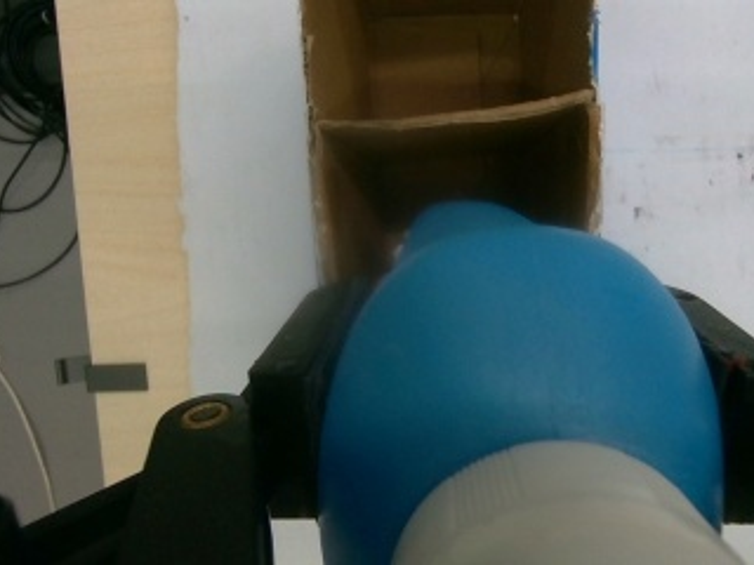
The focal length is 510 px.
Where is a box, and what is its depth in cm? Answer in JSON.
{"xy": [427, 81], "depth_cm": 33.1}
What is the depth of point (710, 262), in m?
0.347
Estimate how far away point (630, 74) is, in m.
0.336
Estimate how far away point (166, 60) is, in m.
0.349
